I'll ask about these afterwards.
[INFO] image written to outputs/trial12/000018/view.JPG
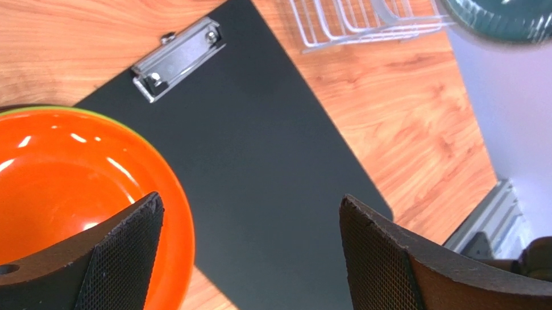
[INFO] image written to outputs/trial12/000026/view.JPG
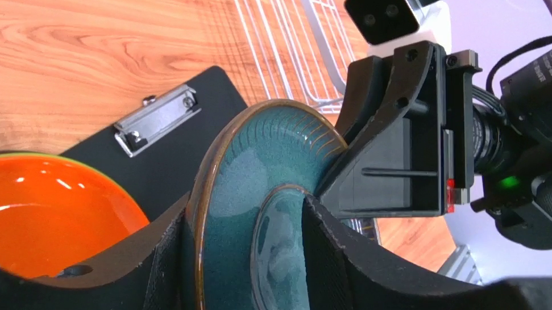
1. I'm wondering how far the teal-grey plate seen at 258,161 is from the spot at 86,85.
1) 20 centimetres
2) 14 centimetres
1)
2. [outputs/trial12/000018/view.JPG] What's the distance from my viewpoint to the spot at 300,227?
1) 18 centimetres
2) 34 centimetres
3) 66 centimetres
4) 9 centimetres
2)
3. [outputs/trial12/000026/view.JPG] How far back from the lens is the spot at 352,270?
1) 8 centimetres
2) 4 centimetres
1)
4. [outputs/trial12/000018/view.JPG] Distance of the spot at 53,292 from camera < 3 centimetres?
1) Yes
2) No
2)
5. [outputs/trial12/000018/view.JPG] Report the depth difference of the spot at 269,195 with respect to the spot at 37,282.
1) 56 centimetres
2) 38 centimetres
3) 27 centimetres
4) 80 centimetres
3)
